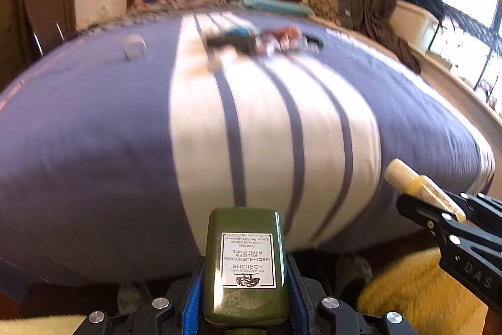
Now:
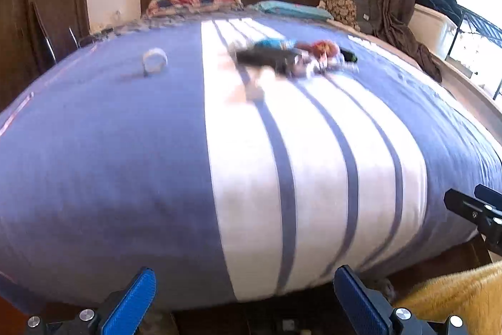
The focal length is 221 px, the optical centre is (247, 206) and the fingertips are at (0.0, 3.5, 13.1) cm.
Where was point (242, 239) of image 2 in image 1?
[196, 178]
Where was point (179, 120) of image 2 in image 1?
[150, 90]
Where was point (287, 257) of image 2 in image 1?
[239, 197]
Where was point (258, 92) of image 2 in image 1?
[218, 65]
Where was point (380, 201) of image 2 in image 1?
[326, 149]
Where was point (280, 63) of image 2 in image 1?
[244, 44]
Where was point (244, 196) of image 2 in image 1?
[197, 139]
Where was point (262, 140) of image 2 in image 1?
[215, 99]
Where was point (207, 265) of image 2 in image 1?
[167, 203]
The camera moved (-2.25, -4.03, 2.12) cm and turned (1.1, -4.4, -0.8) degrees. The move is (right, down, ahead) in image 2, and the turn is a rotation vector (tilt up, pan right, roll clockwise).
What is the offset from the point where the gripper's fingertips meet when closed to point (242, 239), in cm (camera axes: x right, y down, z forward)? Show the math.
Same point in image 1: (196, 178)
Lens distortion: small
Corrected for the turn = (196, 178) rotated by (-1.1, 4.4, 0.8) degrees = (214, 182)
Disparity in y = 182 - 239 = -57 px
Pixels from centre = 182 - 206 = -24 px
Depth = (focal length * move down - pixels from centre * move ahead) / disparity = (221 * (-4.03) - (-24) * 2.12) / (-57) = (-890.63 - (-50.88)) / (-57) = -839.75 / (-57) = 14.7 cm
Right of the camera = (x - centre x) * depth / focal length = (242 - 247) * 14.7 / 221 = -0.3 cm
Down from the camera = (y - centre y) * depth / focal length = (239 - 206) * 14.7 / 221 = 2.2 cm
Offset = (right, down, depth) - fingertips = (-0.3, 2.2, 14.7) - (0.0, 3.5, 13.1) = (-0.3, -1.3, 1.6) cm
Between the fingers? no
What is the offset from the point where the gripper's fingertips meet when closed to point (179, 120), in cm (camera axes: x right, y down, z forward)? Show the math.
Same point in image 1: (150, 90)
Lens distortion: too large to triangulate
Depth by eye ~ 15.8 cm
Right of the camera ~ -5.3 cm
Down from the camera ~ -6.8 cm
Offset = (right, down, depth) - fingertips = (-5.3, -6.8, 15.8) - (0.0, 3.5, 13.1) = (-5.3, -10.3, 2.7) cm
Between the fingers? no
